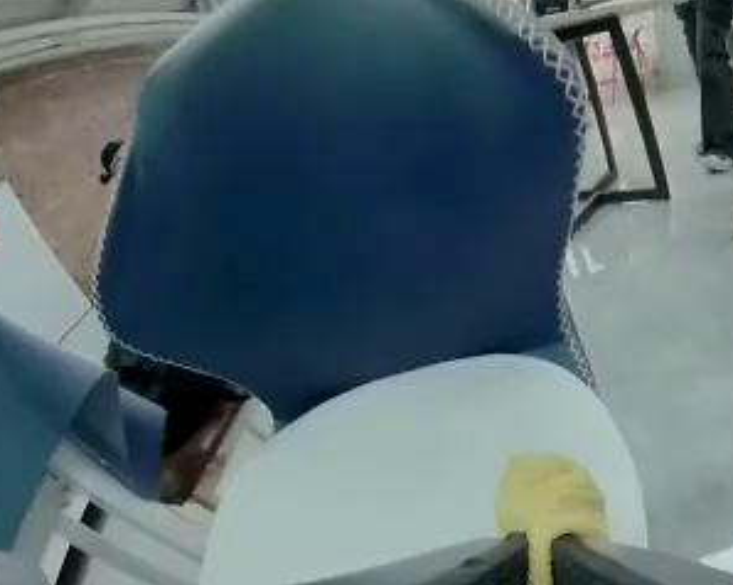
Relative to the camera, is the point at <375, 207> nearer than the point at <709, 124>? Format: JSON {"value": true}
What's the camera's distance to the point at <670, 151>? Use cm. Format: JSON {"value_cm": 151.2}
quick q: the point at <717, 480> farther from cam than the point at <589, 561>? Format: JSON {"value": true}
Give an estimate of the distance between the point at <375, 207> and the point at <453, 357>. Use cm. Format: JSON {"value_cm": 15.6}
